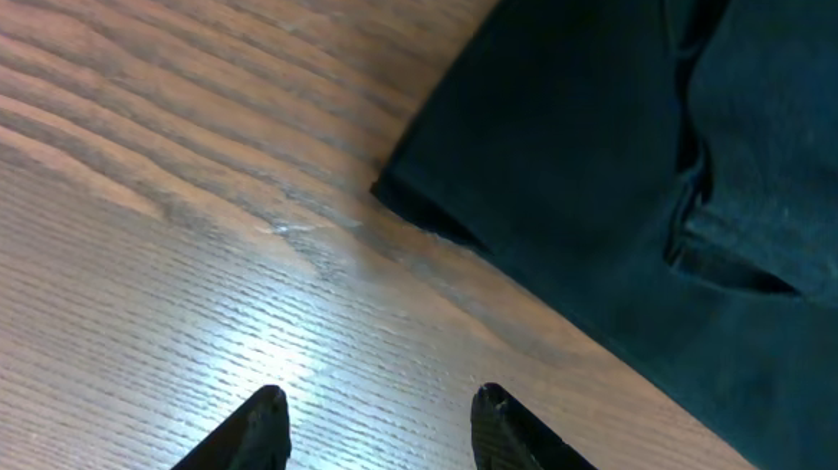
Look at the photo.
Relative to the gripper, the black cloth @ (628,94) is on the right.
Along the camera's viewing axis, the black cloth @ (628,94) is 16.3 centimeters out.
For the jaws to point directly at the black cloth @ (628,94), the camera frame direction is up.
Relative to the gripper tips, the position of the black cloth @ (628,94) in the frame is higher.
